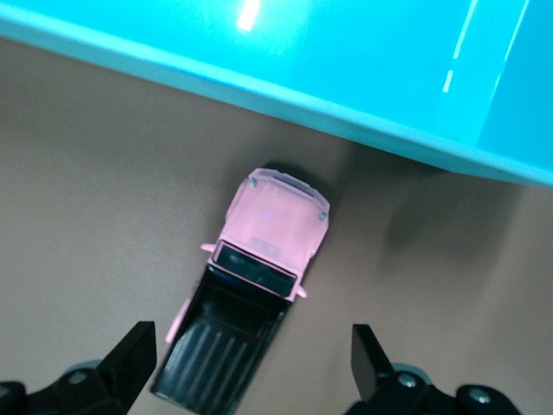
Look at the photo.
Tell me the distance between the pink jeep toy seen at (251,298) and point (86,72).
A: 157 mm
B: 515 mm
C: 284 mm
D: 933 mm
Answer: A
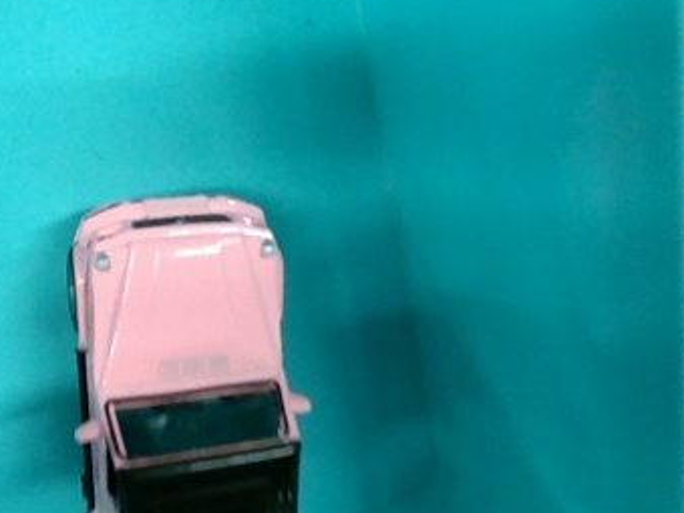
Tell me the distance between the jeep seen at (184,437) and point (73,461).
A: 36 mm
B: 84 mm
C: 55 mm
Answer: C
